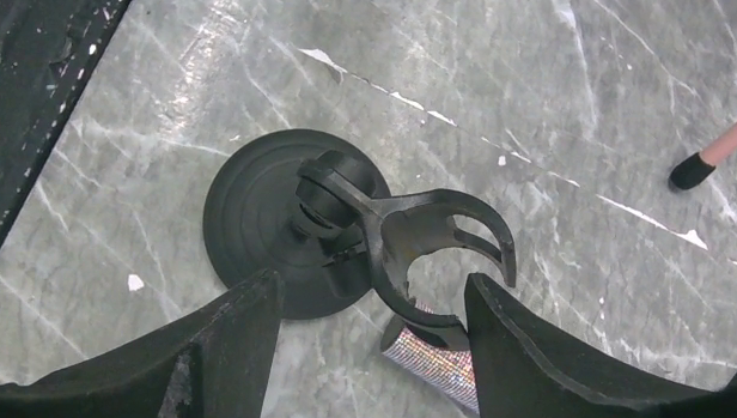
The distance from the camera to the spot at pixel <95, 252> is 0.30 m.
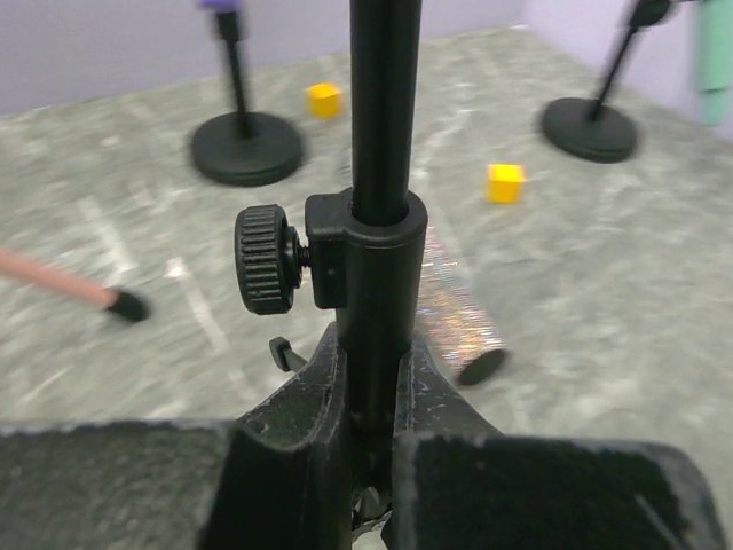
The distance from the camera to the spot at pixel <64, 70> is 0.52 m.
